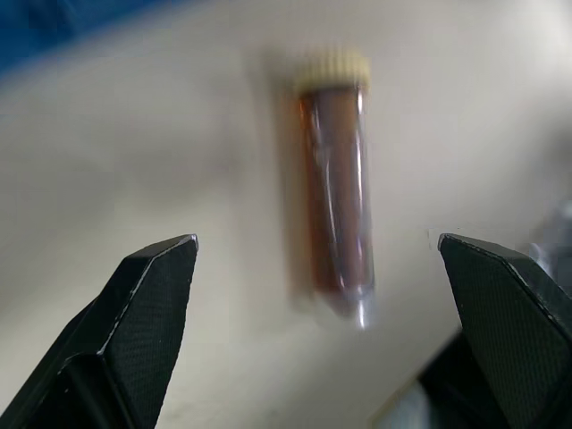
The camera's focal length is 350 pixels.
Prompt: what is distance of the spot at (540, 357) to the camera
a: 28 cm
b: 13 cm
c: 58 cm
d: 6 cm
Response: d

Prompt: Estimate the camera's range to the spot at (251, 310).
a: 16 cm
b: 7 cm
c: 11 cm
Response: a

Prompt: what is distance of the spot at (313, 368) to the camera
a: 27 cm
b: 42 cm
c: 17 cm
d: 65 cm
Response: c

Prompt: Give me the range from the camera to the spot at (301, 191).
a: 17 cm
b: 9 cm
c: 12 cm
Response: a

